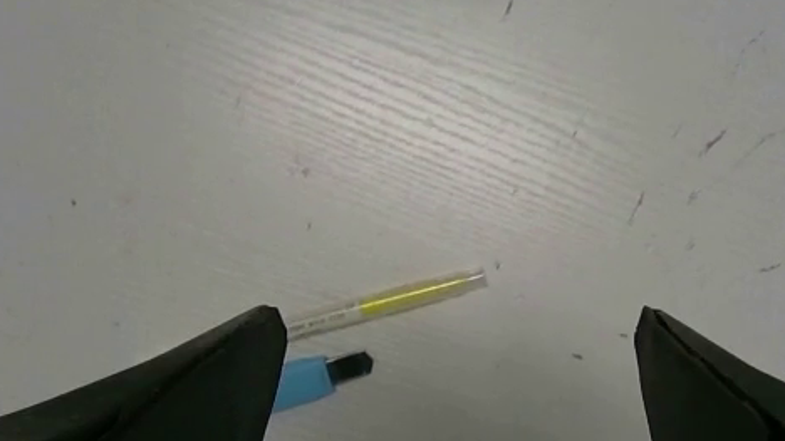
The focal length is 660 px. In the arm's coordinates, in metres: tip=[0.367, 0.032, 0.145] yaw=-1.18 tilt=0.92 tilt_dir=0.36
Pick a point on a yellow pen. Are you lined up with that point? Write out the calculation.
Yellow pen: at (389, 299)
Going straight down, the gripper lands at: (460, 299)
Offset right in the image ~ -0.030 m
Offset up in the image ~ -0.001 m
Image right, in the arm's axes = (cos(yaw), sin(yaw)) = (cos(-1.18), sin(-1.18)) = (0.381, -0.925)
Image up, in the arm's axes = (-sin(yaw), cos(yaw)) = (0.925, 0.381)
Move = offset right * image right + offset up * image up = -0.030 * (0.381, -0.925) + (-0.001) * (0.925, 0.381) = (-0.012, 0.027) m
New position = tip + move = (0.367, 0.032) + (-0.012, 0.027) = (0.355, 0.059) m
Length of the move = sqrt((-0.012)**2 + 0.027**2) = 0.030 m
Lined up (within 0.02 m)? 0.030 >= 0.02, so no
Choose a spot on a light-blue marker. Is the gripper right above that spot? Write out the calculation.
Light-blue marker: at (316, 378)
Going straight down, the gripper lands at: (460, 299)
Offset right in the image ~ -0.060 m
Offset up in the image ~ -0.033 m
Image right, in the arm's axes = (cos(yaw), sin(yaw)) = (cos(-1.18), sin(-1.18)) = (0.381, -0.925)
Image up, in the arm's axes = (-sin(yaw), cos(yaw)) = (0.925, 0.381)
Move = offset right * image right + offset up * image up = -0.060 * (0.381, -0.925) + (-0.033) * (0.925, 0.381) = (-0.053, 0.043) m
New position = tip + move = (0.367, 0.032) + (-0.053, 0.043) = (0.314, 0.075) m
Length of the move = sqrt((-0.053)**2 + 0.043**2) = 0.068 m
Lined up (within 0.02 m)? 0.068 >= 0.02, so no
